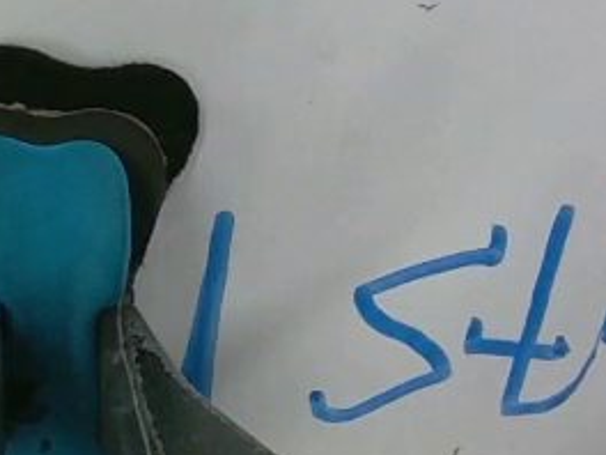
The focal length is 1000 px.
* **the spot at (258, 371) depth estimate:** 0.175 m
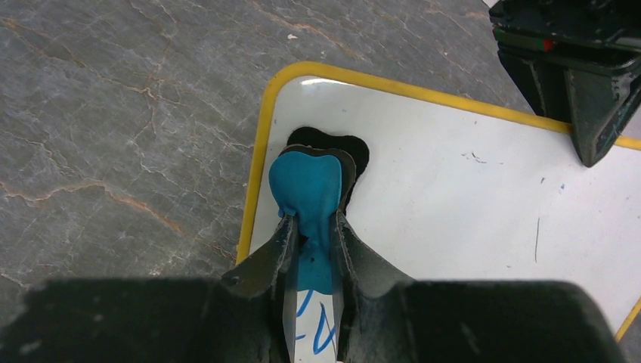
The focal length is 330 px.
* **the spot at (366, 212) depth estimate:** 0.176 m
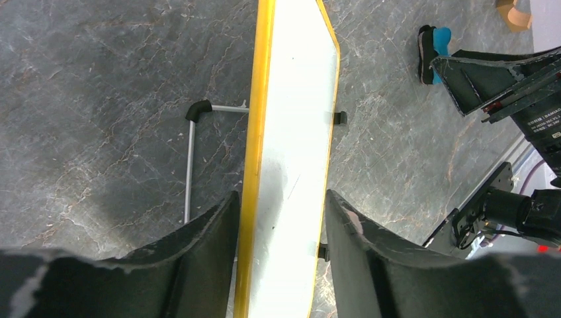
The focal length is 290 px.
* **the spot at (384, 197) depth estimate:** 0.407 m
